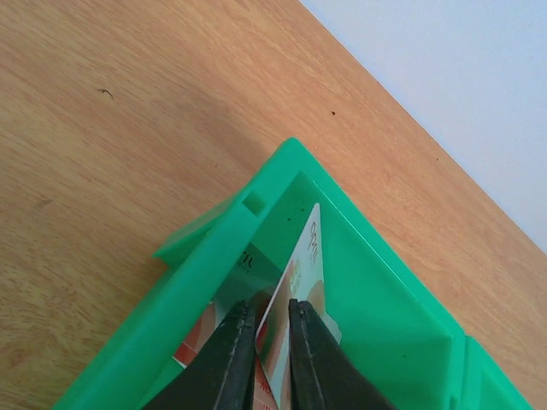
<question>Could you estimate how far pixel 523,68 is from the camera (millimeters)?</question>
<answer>304mm</answer>
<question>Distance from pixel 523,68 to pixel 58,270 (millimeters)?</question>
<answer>390mm</answer>
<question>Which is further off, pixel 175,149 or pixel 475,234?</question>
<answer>pixel 475,234</answer>
